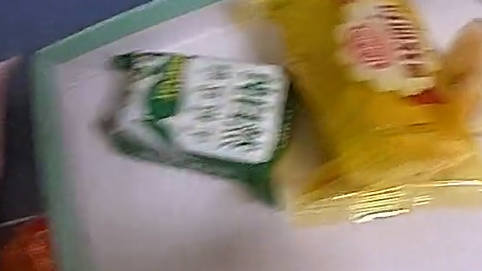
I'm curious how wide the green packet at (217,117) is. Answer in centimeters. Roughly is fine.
roughly 4 centimeters

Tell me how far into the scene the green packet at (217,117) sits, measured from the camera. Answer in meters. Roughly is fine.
roughly 0.19 meters

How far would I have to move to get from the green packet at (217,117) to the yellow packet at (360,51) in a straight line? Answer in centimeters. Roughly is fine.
roughly 6 centimeters

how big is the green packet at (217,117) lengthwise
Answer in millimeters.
roughly 68 millimeters

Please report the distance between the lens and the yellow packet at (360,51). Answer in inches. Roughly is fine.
roughly 6 inches

